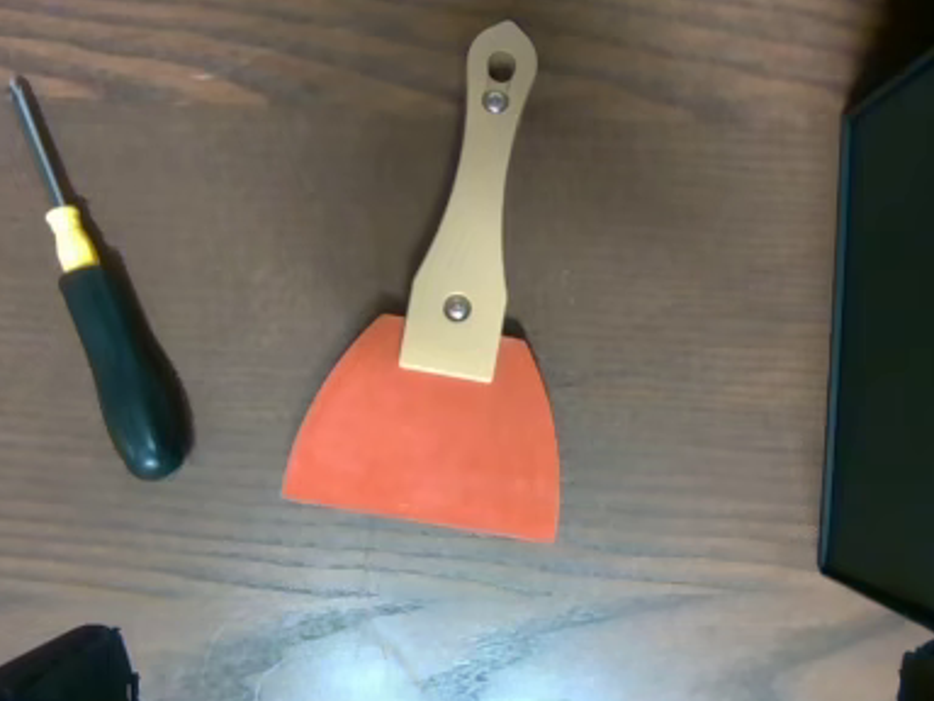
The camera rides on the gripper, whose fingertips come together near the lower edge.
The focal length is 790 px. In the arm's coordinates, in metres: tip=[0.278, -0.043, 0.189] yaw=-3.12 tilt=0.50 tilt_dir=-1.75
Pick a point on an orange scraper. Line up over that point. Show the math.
Orange scraper: at (426, 444)
Spot straight below the gripper: (463, 509)
Error right in the image ≈ -0.013 m
Error up in the image ≈ 0.023 m
Image right, in the arm's axes = (cos(yaw), sin(yaw)) = (cos(-3.12), sin(-3.12)) = (-1.000, -0.022)
Image up, in the arm's axes = (-sin(yaw), cos(yaw)) = (0.022, -1.000)
Move = error right × image right + error up × image up = -0.013 × (-1.000, -0.022) + 0.023 × (0.022, -1.000) = (0.014, -0.023) m
Goal = tip + move = (0.278, -0.043) + (0.014, -0.023) = (0.292, -0.066) m
Distance to move = √(0.014² + (-0.023)²) = 0.027 m
Lined up before the move (within 0.02 m)? 0.027 ≥ 0.02, so no
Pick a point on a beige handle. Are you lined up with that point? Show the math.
Beige handle: at (458, 283)
Spot straight below the gripper: (463, 509)
Error right in the image ≈ -0.002 m
Error up in the image ≈ 0.079 m
Image right, in the arm's axes = (cos(yaw), sin(yaw)) = (cos(-3.12), sin(-3.12)) = (-1.000, -0.022)
Image up, in the arm's axes = (-sin(yaw), cos(yaw)) = (0.022, -1.000)
Move = error right × image right + error up × image up = -0.002 × (-1.000, -0.022) + 0.079 × (0.022, -1.000) = (0.004, -0.079) m
Goal = tip + move = (0.278, -0.043) + (0.004, -0.079) = (0.282, -0.122) m
Distance to move = √(0.004² + (-0.079)²) = 0.079 m
Lined up (within 0.02 m)? 0.079 ≥ 0.02, so no
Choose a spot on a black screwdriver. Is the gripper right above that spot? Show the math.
Black screwdriver: at (134, 383)
Spot straight below the gripper: (463, 509)
Error right in the image ≈ -0.111 m
Error up in the image ≈ 0.043 m
Image right, in the arm's axes = (cos(yaw), sin(yaw)) = (cos(-3.12), sin(-3.12)) = (-1.000, -0.022)
Image up, in the arm's axes = (-sin(yaw), cos(yaw)) = (0.022, -1.000)
Move = error right × image right + error up × image up = -0.111 × (-1.000, -0.022) + 0.043 × (0.022, -1.000) = (0.112, -0.041) m
Goal = tip + move = (0.278, -0.043) + (0.112, -0.041) = (0.390, -0.084) m
Distance to move = √(0.112² + (-0.041)²) = 0.119 m
Lined up (within 0.02 m)? 0.119 ≥ 0.02, so no
